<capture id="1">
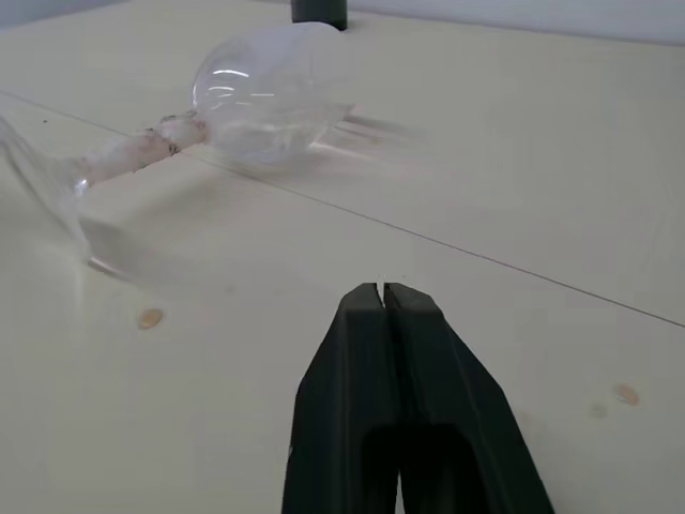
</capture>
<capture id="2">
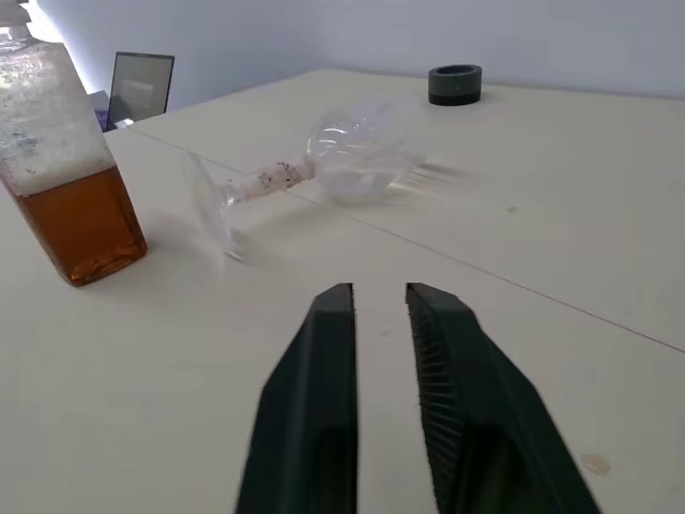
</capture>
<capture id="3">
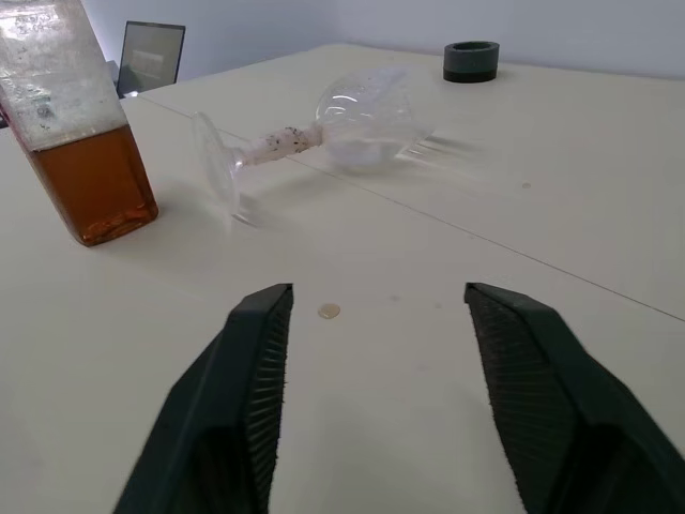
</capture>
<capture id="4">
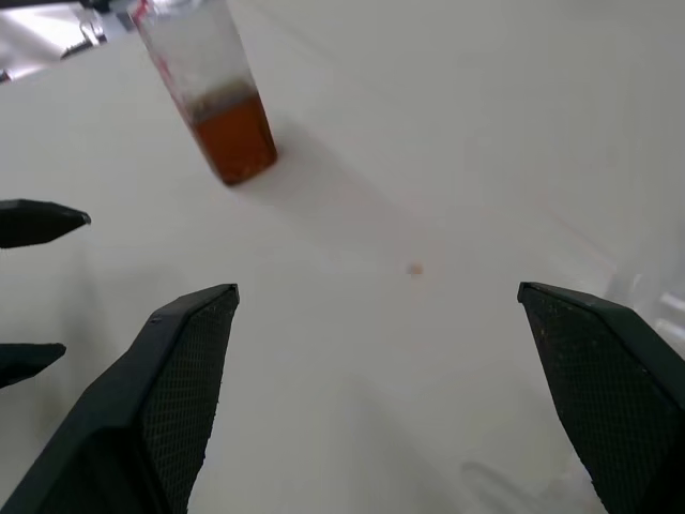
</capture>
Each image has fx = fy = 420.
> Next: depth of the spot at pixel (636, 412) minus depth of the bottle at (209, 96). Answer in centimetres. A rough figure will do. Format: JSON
{"answer_cm": -22}
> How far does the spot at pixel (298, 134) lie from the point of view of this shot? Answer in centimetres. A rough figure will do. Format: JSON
{"answer_cm": 37}
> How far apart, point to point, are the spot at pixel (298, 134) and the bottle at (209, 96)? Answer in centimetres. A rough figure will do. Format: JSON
{"answer_cm": 11}
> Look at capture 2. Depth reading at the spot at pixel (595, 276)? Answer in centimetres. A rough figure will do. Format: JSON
{"answer_cm": 22}
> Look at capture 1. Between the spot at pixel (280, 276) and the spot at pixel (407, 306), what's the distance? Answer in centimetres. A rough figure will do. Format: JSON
{"answer_cm": 11}
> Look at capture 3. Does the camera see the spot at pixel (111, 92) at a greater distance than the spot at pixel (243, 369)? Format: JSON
{"answer": true}
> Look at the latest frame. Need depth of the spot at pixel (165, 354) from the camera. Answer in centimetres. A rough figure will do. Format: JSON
{"answer_cm": 6}
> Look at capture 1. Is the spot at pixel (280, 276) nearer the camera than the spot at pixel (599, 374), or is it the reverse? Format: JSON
{"answer": "spot at pixel (599, 374)"}
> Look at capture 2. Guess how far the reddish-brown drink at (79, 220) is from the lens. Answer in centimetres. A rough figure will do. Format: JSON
{"answer_cm": 25}
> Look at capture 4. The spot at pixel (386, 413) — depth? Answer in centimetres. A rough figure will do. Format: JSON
{"answer_cm": 21}
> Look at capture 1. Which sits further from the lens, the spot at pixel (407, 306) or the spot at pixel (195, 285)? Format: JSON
{"answer": "spot at pixel (195, 285)"}
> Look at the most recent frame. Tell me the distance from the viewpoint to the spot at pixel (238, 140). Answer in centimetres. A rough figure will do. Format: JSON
{"answer_cm": 31}
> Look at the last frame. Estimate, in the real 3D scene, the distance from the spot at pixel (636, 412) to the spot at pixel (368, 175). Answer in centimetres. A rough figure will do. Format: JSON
{"answer_cm": 28}
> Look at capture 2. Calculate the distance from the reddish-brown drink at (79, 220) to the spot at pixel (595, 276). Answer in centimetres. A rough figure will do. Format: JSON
{"answer_cm": 29}
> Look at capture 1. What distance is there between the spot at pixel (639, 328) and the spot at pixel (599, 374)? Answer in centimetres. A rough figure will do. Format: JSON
{"answer_cm": 3}
